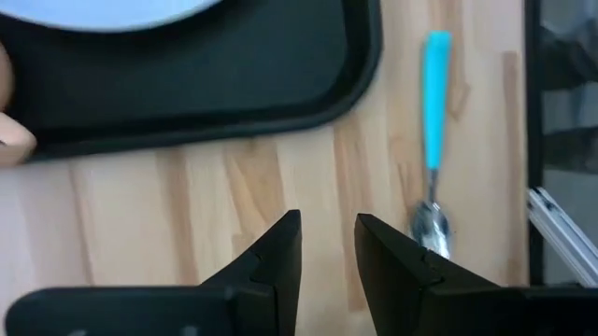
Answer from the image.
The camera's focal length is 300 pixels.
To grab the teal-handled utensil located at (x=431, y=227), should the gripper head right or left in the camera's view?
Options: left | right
right
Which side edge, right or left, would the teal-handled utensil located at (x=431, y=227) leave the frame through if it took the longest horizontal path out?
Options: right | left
left
